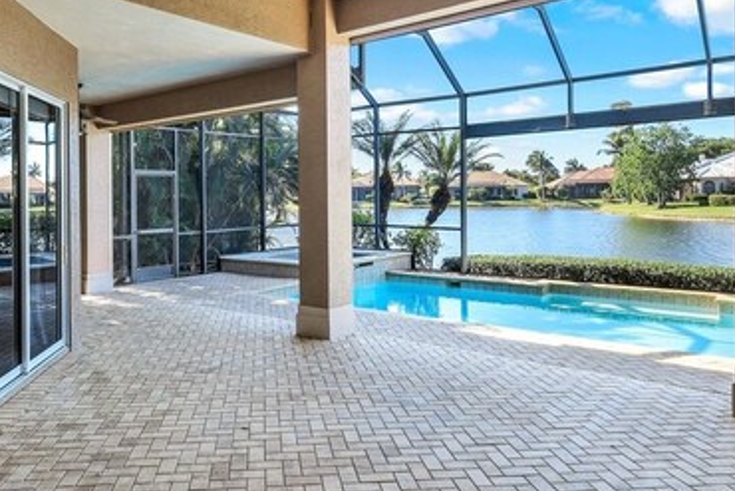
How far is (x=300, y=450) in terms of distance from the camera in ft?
11.0

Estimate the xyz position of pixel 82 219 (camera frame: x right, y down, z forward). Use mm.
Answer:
(-4529, -410, 8707)

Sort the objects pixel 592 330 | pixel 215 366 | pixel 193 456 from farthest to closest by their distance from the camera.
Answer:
pixel 592 330 → pixel 215 366 → pixel 193 456

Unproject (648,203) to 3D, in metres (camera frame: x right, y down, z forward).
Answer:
(5.01, -0.79, 11.08)

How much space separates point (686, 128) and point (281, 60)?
7719 mm

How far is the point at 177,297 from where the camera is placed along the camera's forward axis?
27.7ft

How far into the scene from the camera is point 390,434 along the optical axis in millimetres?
3626

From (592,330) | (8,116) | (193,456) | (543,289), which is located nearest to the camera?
(193,456)

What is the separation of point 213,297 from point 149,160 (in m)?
3.26

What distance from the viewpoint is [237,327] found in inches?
255

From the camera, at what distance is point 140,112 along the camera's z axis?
8258 millimetres

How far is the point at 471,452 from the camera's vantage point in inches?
134

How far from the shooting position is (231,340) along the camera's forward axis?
5838mm

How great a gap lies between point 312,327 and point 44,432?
2899 mm

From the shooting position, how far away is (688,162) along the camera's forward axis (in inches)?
421

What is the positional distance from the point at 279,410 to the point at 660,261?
322 inches

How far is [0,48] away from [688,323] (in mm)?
8560

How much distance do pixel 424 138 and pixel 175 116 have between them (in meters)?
5.28

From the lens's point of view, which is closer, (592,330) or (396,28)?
(396,28)

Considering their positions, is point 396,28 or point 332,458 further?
point 396,28

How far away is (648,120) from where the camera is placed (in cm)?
817

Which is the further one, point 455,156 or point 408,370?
point 455,156

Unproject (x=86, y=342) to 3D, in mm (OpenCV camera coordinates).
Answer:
(-2854, 981, 5638)
